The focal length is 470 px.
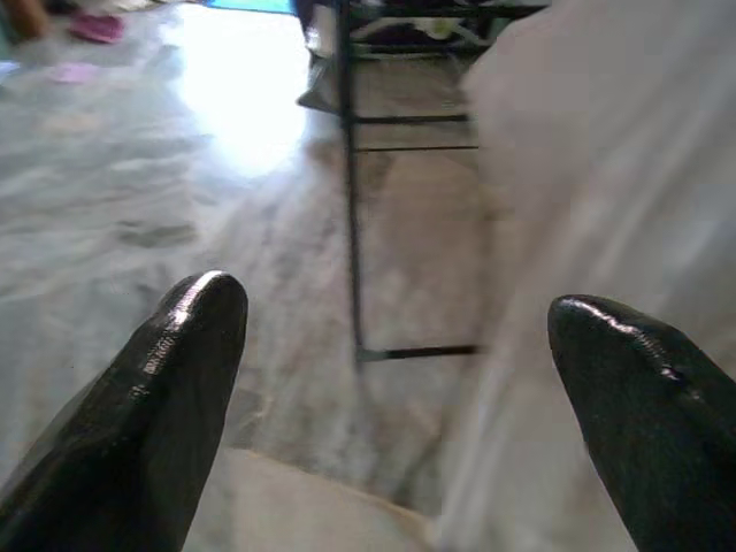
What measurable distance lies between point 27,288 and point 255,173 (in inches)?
21.43

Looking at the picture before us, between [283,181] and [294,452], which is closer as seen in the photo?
[294,452]

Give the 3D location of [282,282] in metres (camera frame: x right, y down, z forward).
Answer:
(-0.178, 0.014, 0.934)

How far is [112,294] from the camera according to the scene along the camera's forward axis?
0.91m

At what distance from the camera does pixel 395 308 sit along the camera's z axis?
894mm

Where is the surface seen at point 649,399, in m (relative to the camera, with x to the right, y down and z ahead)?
(0.042, 0.019, 0.069)

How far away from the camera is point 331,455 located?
2.376 ft

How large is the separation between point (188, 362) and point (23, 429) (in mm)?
915

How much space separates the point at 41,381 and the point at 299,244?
530 mm

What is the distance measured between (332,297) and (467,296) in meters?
0.27

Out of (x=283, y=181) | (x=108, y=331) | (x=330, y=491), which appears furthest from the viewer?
(x=283, y=181)

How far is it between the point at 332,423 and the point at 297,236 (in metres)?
0.43

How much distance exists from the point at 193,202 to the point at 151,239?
138 millimetres

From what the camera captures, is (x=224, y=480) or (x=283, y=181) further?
(x=283, y=181)

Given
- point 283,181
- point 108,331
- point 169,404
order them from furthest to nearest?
point 283,181
point 108,331
point 169,404

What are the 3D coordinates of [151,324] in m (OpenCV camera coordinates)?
(-0.035, 0.008, 0.074)

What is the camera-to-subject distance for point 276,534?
65.0 centimetres

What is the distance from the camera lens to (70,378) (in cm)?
80.7

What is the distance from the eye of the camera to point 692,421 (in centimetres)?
6.2

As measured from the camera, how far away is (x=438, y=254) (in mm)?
981

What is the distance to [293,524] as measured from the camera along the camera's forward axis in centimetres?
65.8

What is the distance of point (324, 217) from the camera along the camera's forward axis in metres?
1.06
